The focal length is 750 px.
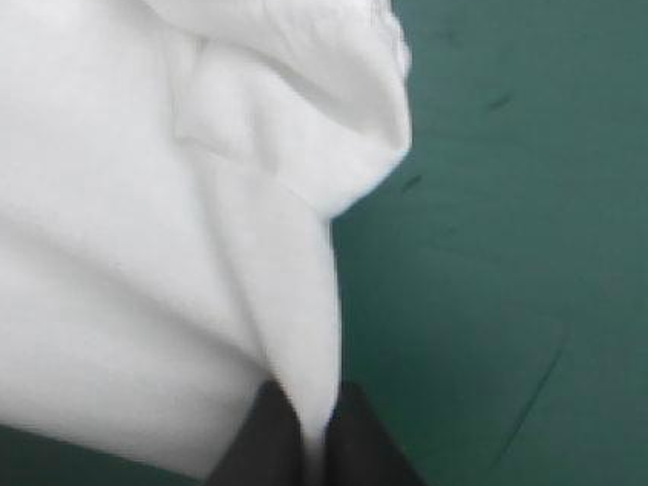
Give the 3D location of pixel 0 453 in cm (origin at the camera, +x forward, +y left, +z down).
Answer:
(20.6, 8.8, 5.7)

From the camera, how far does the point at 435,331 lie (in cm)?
20.7

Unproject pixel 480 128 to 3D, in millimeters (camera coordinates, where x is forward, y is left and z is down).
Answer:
(207, -42, -31)

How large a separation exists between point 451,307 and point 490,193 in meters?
0.033

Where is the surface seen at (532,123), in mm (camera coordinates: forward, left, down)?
(207, -56, -32)

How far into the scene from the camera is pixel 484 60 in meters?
0.207

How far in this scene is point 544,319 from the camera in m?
0.207

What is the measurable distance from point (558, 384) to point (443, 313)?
3.6cm

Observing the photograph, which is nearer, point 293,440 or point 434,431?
point 293,440

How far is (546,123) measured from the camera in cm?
20.7

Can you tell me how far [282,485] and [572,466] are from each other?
142mm

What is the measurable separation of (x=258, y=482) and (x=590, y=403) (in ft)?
0.474

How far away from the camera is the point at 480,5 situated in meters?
0.207

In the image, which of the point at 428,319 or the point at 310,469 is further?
the point at 428,319

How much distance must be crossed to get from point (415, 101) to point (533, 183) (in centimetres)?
3.9

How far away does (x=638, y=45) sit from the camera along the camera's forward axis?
0.207 meters

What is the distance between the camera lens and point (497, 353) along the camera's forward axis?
0.207 m

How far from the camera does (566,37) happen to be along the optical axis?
0.207m

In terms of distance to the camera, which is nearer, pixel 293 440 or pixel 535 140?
pixel 293 440

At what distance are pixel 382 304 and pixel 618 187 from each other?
7.1 cm

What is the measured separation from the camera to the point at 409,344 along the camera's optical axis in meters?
0.207
